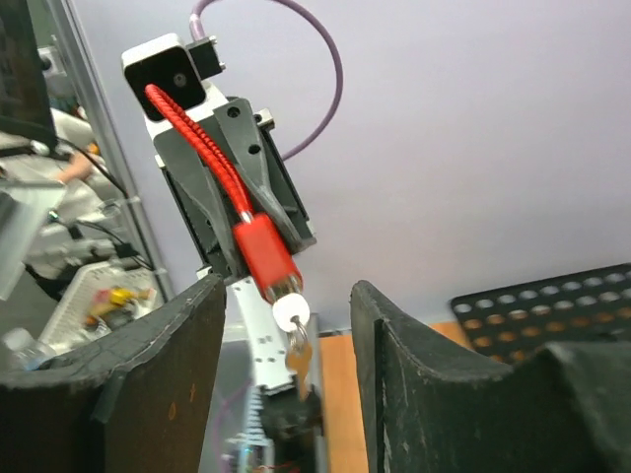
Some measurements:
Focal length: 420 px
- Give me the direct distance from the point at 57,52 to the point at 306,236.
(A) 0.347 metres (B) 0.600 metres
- B
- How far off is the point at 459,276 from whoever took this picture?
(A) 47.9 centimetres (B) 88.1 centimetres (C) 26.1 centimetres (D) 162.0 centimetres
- B
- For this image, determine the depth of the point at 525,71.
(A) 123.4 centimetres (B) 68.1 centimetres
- B
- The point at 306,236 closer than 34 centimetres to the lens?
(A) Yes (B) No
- A
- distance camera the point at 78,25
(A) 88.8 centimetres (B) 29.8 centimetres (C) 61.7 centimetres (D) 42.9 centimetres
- C
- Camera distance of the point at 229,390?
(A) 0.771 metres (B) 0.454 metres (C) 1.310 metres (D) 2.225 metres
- A
